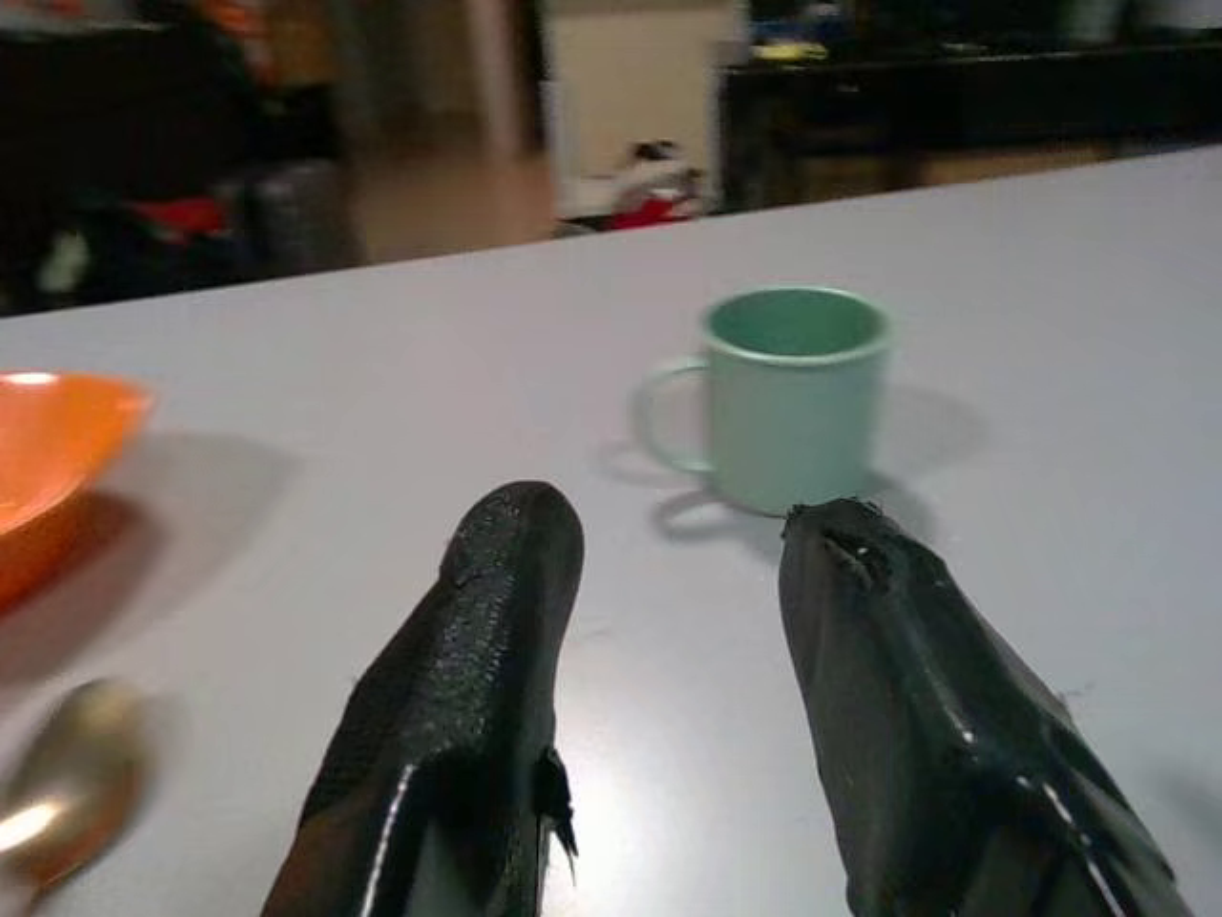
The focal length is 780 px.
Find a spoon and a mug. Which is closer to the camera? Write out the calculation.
Spoon: at (69, 797), depth ≈ 22.4 cm
Mug: at (825, 386), depth ≈ 30.2 cm
Comparison: 22.4 < 30.2
Closer: spoon
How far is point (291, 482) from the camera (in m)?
0.38
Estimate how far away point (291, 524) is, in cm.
34.6
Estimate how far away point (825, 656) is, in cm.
8.4
